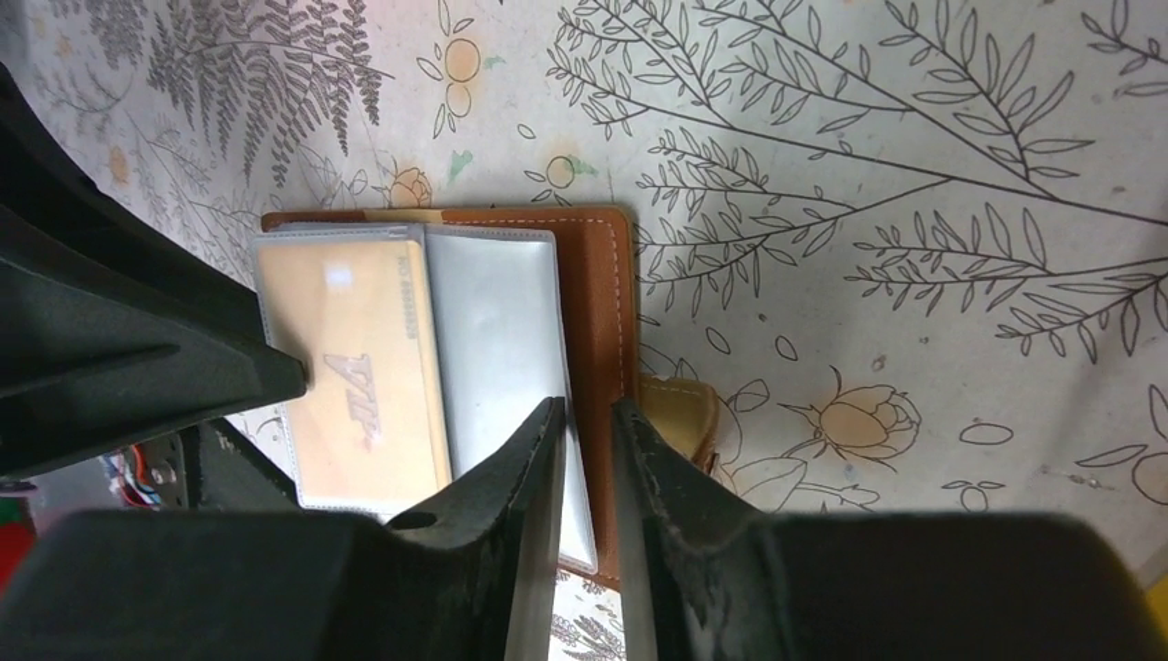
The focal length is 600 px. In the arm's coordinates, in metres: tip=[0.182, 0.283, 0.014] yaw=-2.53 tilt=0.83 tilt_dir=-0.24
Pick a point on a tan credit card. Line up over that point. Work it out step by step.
Tan credit card: pixel (365, 372)
Where the gripper would land: (606, 399)
Error right in the image ≈ -0.075 m
Error up in the image ≈ -0.002 m
Image right, in the arm's axes = (cos(yaw), sin(yaw)) = (cos(-2.53), sin(-2.53)) = (-0.819, -0.574)
Image up, in the arm's axes = (-sin(yaw), cos(yaw)) = (0.574, -0.819)
Move = error right × image right + error up × image up = -0.075 × (-0.819, -0.574) + (-0.002) × (0.574, -0.819) = (0.060, 0.045) m
Goal = tip + move = (0.182, 0.283) + (0.060, 0.045) = (0.242, 0.328) m
Length of the move = √(0.060² + 0.045²) = 0.075 m
Lined up before moving (within 0.02 m)? 0.075 ≥ 0.02, so no
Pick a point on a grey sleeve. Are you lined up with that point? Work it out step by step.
Grey sleeve: pixel (496, 344)
Where the gripper would land: (606, 399)
Error right in the image ≈ -0.031 m
Error up in the image ≈ 0.011 m
Image right, in the arm's axes = (cos(yaw), sin(yaw)) = (cos(-2.53), sin(-2.53)) = (-0.819, -0.574)
Image up, in the arm's axes = (-sin(yaw), cos(yaw)) = (0.574, -0.819)
Move = error right × image right + error up × image up = -0.031 × (-0.819, -0.574) + 0.011 × (0.574, -0.819) = (0.032, 0.009) m
Goal = tip + move = (0.182, 0.283) + (0.032, 0.009) = (0.214, 0.292) m
Length of the move = √(0.032² + 0.009²) = 0.033 m
Lined up (within 0.02 m)? 0.033 ≥ 0.02, so no
